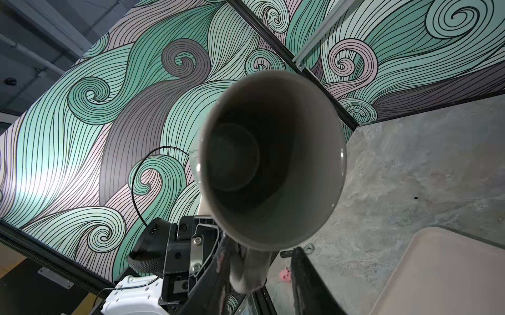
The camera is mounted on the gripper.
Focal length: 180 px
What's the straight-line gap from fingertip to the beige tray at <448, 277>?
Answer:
about 14.9 in
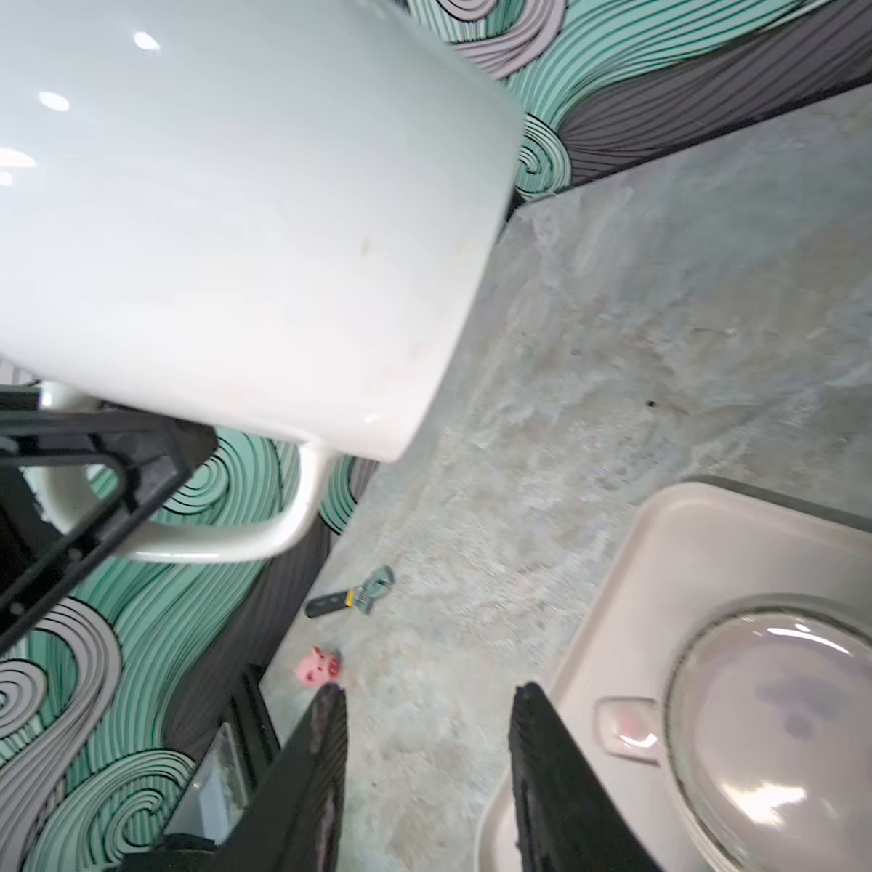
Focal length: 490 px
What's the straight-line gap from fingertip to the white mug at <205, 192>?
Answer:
about 3.7 in
